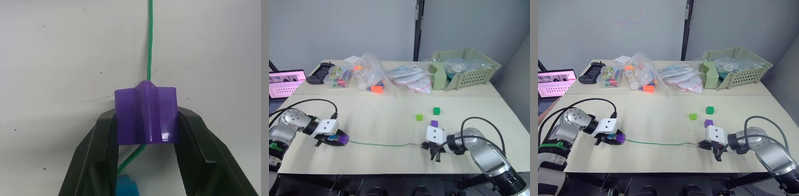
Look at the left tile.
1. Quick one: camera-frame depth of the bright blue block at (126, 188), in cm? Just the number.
8.5
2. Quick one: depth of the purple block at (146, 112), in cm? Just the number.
7.6
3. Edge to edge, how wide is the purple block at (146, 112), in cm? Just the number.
3.2
